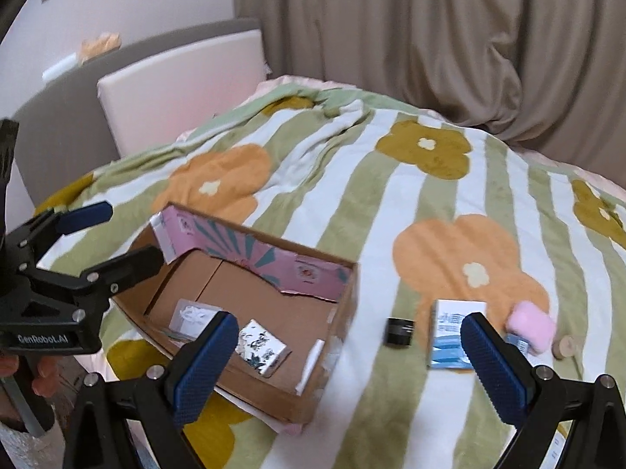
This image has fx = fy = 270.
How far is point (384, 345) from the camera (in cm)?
31.8
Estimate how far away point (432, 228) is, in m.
0.444
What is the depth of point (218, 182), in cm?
50.0
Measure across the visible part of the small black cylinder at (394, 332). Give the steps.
Physical size ≈ 3.6 cm
Endpoints: (384, 331), (413, 336)
Size in the image = √((413 − 384)² + (336 − 331)²) = 29 px
